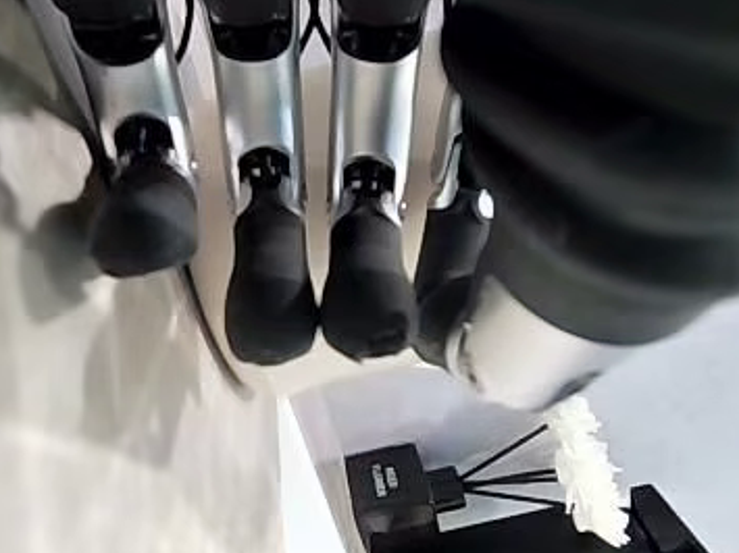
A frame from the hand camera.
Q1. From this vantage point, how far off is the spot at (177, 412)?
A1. 129 mm.

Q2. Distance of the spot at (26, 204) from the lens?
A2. 84 mm.

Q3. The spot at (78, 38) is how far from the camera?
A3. 100 mm.

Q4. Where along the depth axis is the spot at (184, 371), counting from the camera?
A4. 141 mm.

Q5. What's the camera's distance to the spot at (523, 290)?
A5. 80 mm.

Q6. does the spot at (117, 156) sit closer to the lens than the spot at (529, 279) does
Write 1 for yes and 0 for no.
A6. 0

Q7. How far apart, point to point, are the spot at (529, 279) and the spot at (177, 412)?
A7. 81 mm.

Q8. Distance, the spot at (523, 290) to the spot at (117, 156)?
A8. 75 mm.

